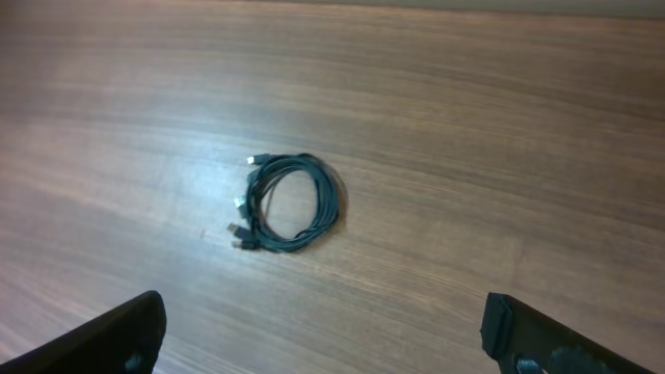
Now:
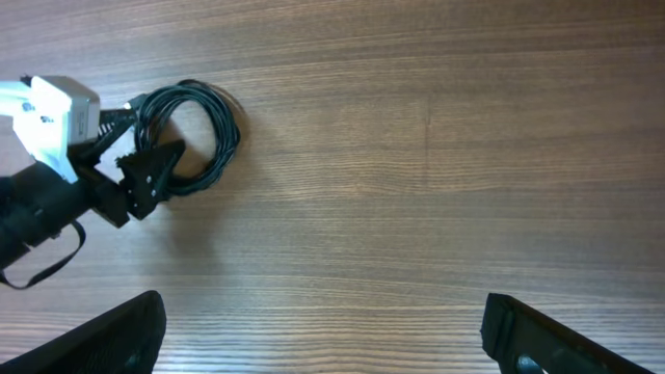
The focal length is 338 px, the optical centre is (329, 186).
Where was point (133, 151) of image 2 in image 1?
[244, 196]
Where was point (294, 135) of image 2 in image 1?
[386, 231]
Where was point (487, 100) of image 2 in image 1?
[588, 260]
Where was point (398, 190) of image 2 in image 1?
[472, 318]
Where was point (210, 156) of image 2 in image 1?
[306, 224]
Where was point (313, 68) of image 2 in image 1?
[421, 177]
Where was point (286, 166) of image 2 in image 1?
[369, 257]
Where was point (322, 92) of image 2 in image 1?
[423, 202]
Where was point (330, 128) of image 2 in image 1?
[422, 236]
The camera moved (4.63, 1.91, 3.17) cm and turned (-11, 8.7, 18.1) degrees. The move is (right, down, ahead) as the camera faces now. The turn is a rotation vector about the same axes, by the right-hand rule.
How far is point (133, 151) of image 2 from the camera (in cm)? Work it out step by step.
In image 1: (244, 196)
Lens distortion: small
Corrected for the turn = (244, 196) rotated by (11, -8.7, -18.1) degrees = (184, 166)
Shift in x = 184 - 133 = 51 px
Pixels from centre = 184 - 329 = -145 px
Depth = (focal length * move right - pixels from centre * move ahead) / shift = (338 * 4.63 - (-145) * 3.17) / 51 = (1564.94 - (-459.65)) / 51 = 2024.59 / 51 = 39.7 cm
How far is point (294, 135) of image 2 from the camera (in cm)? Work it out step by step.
In image 1: (386, 231)
Lens distortion: small
Corrected for the turn = (386, 231) rotated by (11, -8.7, -18.1) degrees = (336, 155)
Shift in x = 336 - 294 = 42 px
Pixels from centre = 336 - 329 = 7 px
Depth = (focal length * move right - pixels from centre * move ahead) / shift = (338 * 4.63 - 7 * 3.17) / 42 = (1564.94 - 22.19) / 42 = 1542.75 / 42 = 36.7 cm
